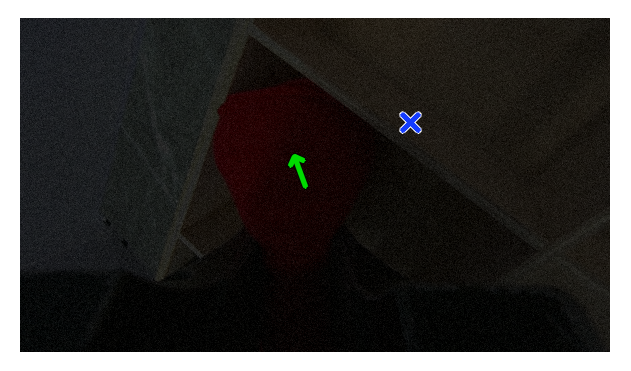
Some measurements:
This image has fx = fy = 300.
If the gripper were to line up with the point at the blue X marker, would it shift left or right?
Right

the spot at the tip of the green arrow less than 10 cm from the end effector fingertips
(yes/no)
Yes

